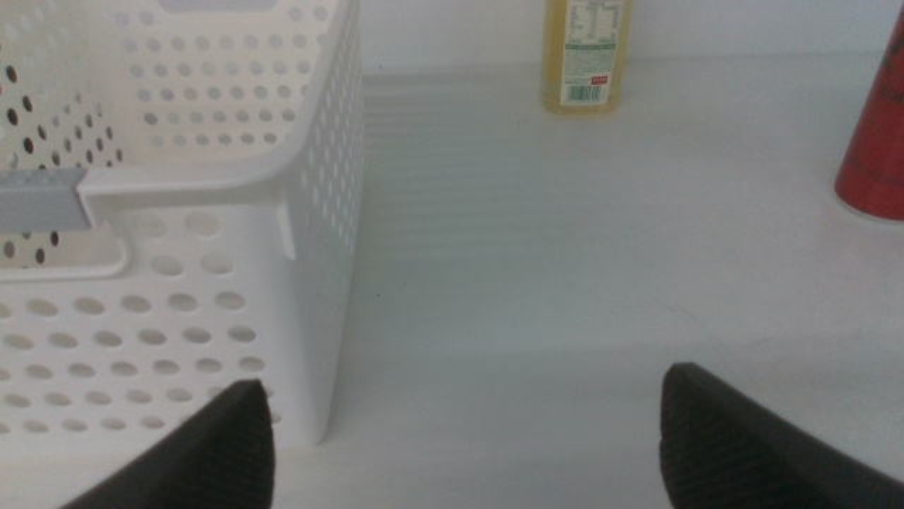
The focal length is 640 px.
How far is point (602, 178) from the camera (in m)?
0.451
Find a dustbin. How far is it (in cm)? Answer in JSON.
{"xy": [213, 184], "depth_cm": 17.6}
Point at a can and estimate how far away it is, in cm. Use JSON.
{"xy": [876, 143], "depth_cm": 36.9}
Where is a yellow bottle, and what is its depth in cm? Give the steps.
Position in the image: (586, 64)
Edge pixels: (543, 57), (625, 57)
Span in pixels = 625 - 543 = 82 px
Physical span ~ 6.2 cm
Distance = focal length * physical span / span in pixels = 640 * 6.2 / 82 = 48.4 cm
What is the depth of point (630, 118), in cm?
52.9
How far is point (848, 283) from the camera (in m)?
0.347
